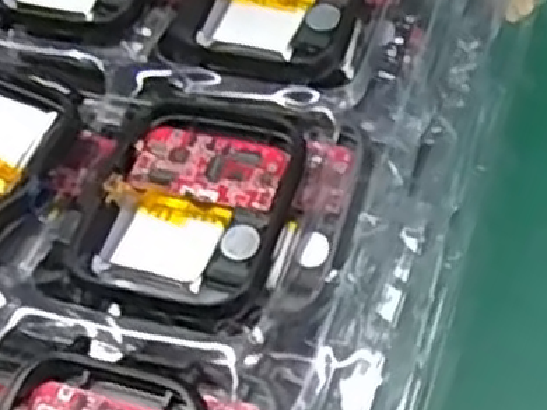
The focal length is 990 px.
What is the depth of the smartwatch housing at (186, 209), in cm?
19.1
